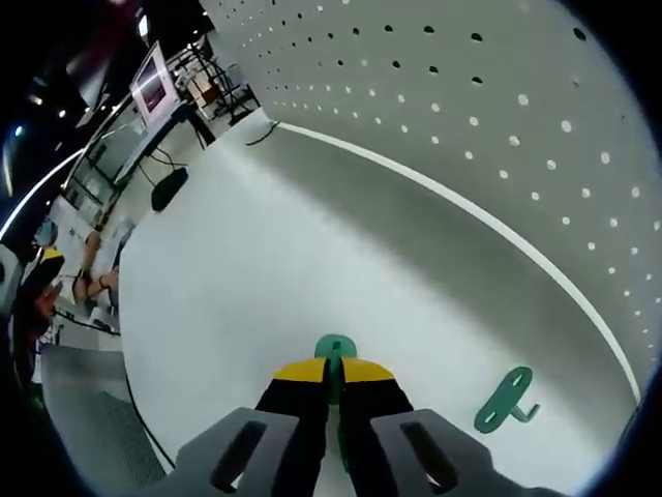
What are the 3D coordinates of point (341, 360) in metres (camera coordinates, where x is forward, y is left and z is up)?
(0.107, -0.004, -0.056)

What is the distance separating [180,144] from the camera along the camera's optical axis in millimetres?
3115

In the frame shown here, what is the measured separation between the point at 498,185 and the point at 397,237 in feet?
0.27

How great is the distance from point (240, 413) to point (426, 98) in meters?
0.18

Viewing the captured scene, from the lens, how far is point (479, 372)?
0.315 ft

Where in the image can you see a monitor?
[149,89]

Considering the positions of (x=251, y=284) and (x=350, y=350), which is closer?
(x=350, y=350)

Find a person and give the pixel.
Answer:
[82,288]

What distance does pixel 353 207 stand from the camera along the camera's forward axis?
0.18 meters

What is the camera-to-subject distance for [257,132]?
0.31m

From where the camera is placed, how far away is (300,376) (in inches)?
3.25

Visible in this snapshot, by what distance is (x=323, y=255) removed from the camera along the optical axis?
0.16 meters

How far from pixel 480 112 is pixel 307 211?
155mm

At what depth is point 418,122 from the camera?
12.1 centimetres

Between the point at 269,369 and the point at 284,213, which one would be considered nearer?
the point at 269,369

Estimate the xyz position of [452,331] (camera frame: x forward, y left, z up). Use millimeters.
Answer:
(113, -72, -46)

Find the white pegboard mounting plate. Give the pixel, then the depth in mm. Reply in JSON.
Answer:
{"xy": [497, 125], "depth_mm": 76}

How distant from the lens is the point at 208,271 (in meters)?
0.19

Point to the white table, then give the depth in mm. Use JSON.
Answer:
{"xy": [239, 270], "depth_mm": 182}

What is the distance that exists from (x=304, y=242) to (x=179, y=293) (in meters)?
0.16
